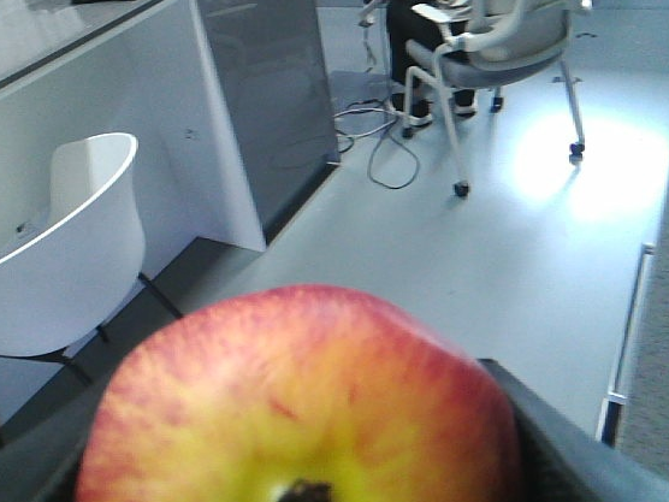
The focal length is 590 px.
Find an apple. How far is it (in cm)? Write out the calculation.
Location: (292, 420)
Edges: (93, 421), (513, 421)
Size in pixels = 513 − 93 = 420 px
Real size ≈ 6.2 cm
Depth = focal length × real size / size in pixels = 590 × 6.2 / 420 = 8.7 cm
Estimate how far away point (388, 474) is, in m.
0.079
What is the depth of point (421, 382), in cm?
8.5
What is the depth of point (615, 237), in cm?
187.3
